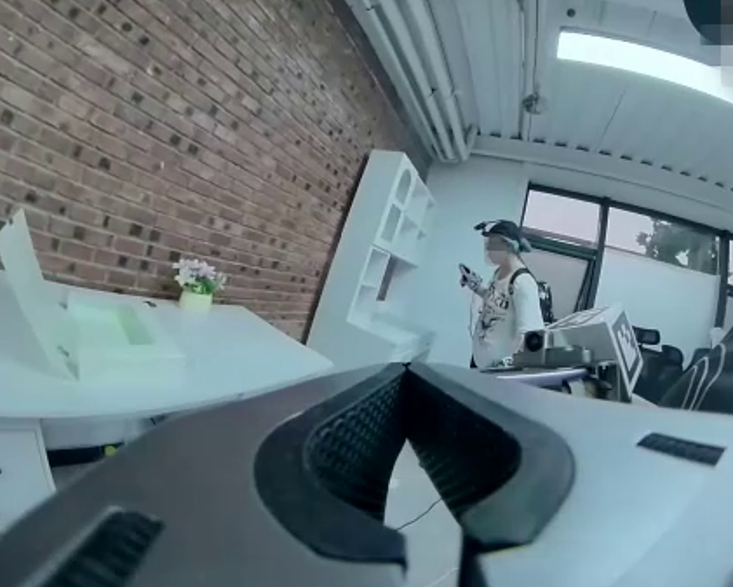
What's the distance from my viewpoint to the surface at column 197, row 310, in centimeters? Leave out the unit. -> 97.3
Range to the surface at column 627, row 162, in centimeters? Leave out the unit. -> 169.2
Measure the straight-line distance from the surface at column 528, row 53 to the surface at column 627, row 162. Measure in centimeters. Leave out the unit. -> 175.6
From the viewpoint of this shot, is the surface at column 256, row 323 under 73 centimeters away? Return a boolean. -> False
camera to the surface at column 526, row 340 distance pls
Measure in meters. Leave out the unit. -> 0.227
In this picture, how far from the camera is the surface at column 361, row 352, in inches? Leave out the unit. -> 63.5
